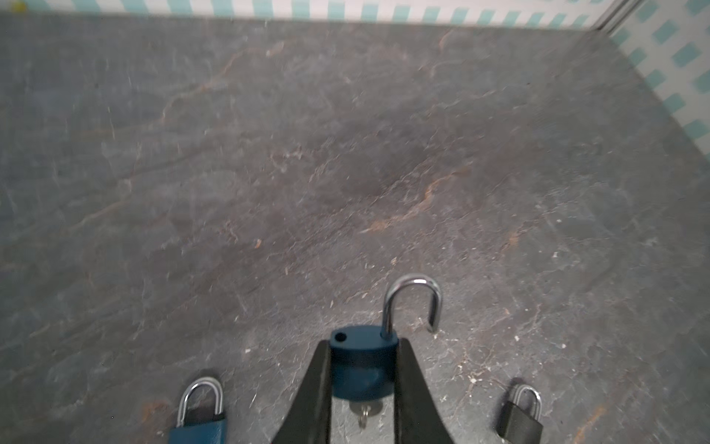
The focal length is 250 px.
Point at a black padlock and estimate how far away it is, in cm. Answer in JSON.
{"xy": [519, 426], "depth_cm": 21.5}
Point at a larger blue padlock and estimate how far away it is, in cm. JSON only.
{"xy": [363, 346], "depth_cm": 8.7}
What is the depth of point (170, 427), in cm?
19.1
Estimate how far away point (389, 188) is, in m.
0.30
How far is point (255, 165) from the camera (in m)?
0.28
